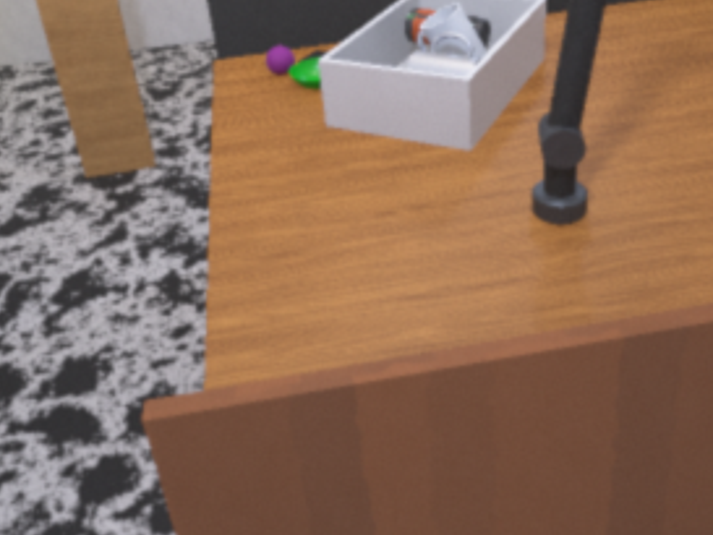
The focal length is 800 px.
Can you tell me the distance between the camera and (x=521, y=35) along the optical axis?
1.325 metres

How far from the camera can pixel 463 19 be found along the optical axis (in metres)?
1.311

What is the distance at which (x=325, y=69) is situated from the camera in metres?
1.266

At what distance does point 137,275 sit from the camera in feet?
7.318

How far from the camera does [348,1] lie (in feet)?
6.085

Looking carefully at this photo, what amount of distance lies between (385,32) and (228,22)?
0.573 meters

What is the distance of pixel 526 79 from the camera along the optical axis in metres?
1.403

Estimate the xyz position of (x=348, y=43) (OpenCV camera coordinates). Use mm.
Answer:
(-13, -383, 1316)

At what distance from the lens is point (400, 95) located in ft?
4.019

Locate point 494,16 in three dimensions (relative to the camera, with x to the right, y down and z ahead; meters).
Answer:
(0.264, -0.477, 1.466)

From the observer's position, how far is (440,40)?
4.234ft

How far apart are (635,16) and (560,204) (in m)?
0.796

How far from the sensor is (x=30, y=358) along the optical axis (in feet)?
6.559

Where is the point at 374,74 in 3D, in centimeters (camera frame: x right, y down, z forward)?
(2.9, -30.5, 122.5)
